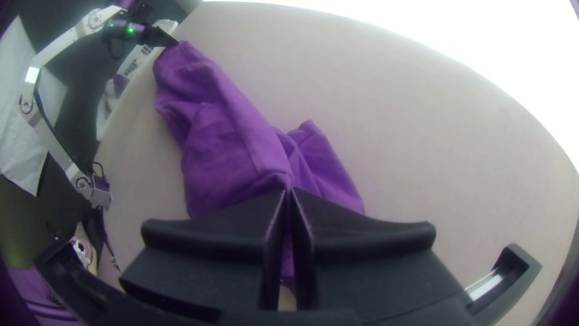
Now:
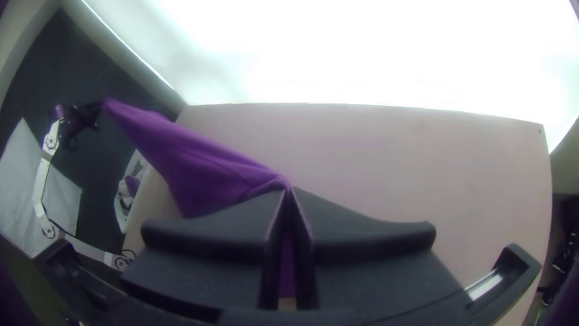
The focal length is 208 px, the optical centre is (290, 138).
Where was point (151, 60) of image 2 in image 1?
out of view
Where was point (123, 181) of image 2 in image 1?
[112, 80]
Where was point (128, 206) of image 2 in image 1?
[110, 109]
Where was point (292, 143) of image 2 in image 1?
[351, 68]
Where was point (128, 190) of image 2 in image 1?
[115, 91]
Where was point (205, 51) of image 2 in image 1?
out of view
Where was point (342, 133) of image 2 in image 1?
[424, 81]
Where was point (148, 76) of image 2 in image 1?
out of view
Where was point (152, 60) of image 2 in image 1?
out of view
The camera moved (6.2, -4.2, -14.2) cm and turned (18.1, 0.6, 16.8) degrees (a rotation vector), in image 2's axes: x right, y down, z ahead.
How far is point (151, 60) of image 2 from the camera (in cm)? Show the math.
Match in image 1: out of view, so can't triangulate
Estimated depth ~ 82.7 cm
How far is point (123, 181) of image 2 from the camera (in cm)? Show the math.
Match in image 1: (112, 80)
Lens distortion: too large to triangulate
Estimated depth ~ 79.1 cm
